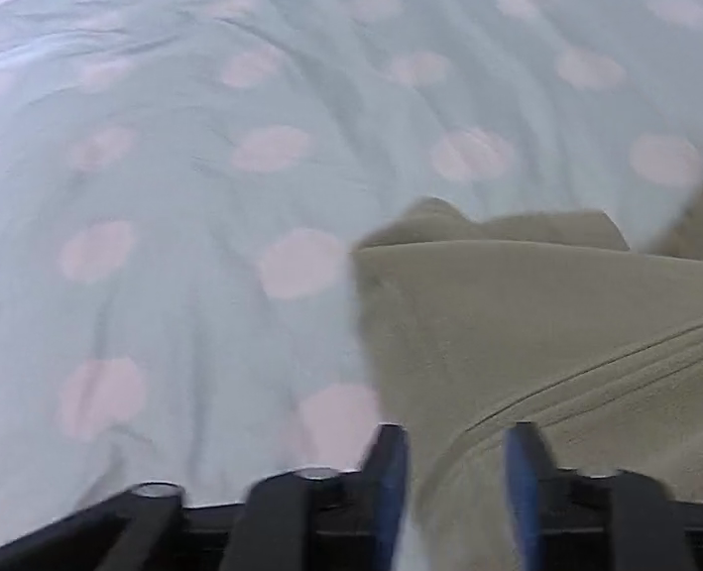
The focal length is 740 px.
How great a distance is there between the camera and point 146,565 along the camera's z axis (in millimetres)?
81

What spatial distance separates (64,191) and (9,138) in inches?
5.78

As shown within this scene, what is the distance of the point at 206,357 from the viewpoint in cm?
50.9

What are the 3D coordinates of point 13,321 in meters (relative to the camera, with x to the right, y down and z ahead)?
(-0.275, 0.030, 0.556)

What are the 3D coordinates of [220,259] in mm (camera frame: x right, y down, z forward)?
(-102, -20, 572)

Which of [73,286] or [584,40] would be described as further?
[584,40]

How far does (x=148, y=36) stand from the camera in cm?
82.9

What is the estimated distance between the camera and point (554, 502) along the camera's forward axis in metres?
0.099

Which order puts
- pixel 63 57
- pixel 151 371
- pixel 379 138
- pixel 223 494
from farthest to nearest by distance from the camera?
pixel 63 57, pixel 379 138, pixel 151 371, pixel 223 494

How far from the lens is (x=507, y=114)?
0.654 meters

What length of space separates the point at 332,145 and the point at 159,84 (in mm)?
234

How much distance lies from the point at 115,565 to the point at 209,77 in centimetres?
72.3

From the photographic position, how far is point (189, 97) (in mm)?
730

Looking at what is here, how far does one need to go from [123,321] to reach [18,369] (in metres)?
0.093

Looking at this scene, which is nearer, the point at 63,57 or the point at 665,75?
the point at 665,75

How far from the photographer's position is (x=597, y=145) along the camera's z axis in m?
0.616

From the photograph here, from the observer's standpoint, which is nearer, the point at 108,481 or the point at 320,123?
the point at 108,481

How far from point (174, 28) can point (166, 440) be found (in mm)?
551

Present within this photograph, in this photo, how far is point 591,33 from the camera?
2.423ft

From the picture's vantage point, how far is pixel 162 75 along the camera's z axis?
0.764 m

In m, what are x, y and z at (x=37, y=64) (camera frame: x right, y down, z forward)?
(-0.395, -0.264, 0.830)

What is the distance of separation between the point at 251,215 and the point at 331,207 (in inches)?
2.61

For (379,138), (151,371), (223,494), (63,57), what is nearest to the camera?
(223,494)
